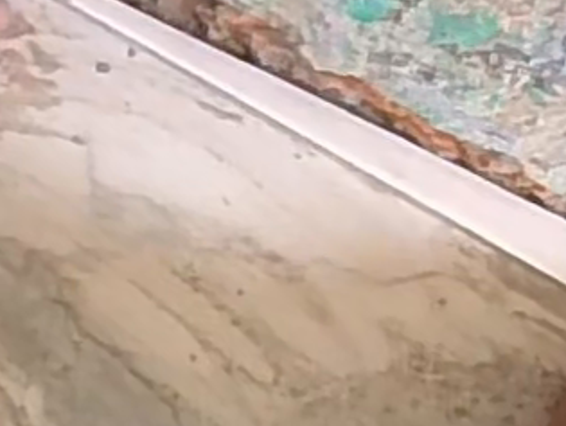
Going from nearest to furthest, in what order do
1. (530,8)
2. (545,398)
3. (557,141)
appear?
(530,8)
(557,141)
(545,398)

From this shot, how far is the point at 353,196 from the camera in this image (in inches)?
22.62

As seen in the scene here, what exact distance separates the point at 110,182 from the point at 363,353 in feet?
0.492

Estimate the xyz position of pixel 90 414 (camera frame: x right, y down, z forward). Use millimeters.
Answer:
(-91, 95, 552)

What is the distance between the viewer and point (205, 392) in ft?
1.820

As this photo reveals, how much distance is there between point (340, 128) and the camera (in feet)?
1.912

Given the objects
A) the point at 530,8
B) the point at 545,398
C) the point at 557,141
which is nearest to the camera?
the point at 530,8

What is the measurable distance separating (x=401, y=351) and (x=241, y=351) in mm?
77

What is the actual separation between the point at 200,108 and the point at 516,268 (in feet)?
0.574

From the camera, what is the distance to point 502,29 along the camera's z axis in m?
0.367

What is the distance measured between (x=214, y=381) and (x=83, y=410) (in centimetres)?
6.3

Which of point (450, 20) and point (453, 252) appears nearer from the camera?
point (450, 20)

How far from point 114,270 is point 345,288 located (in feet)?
0.370

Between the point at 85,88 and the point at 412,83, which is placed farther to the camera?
the point at 85,88

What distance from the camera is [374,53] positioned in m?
0.427

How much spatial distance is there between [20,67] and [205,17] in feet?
0.319

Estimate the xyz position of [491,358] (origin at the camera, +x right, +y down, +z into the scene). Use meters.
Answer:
(0.100, 0.070, 0.556)

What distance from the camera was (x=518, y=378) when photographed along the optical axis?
21.80 inches

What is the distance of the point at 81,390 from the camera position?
0.555m

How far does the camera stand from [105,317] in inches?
22.14

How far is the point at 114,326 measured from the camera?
1.841 ft

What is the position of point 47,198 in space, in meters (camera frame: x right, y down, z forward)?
(-0.116, -0.007, 0.576)

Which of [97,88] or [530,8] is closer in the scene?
[530,8]
